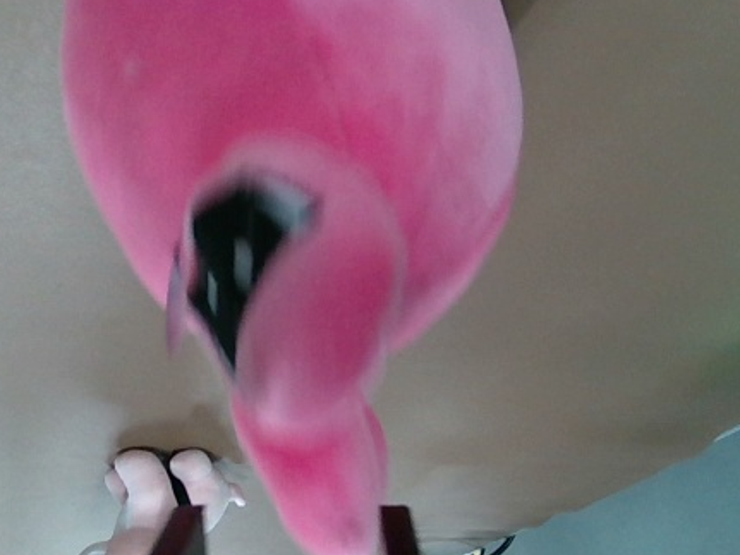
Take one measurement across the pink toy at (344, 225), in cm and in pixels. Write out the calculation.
Real size ≈ 12.0 cm
Edges: (110, 225), (500, 225)
Size in pixels = 500 − 110 = 390 px
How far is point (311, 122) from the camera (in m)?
0.162
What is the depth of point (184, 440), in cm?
63.1
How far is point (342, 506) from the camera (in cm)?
17.0
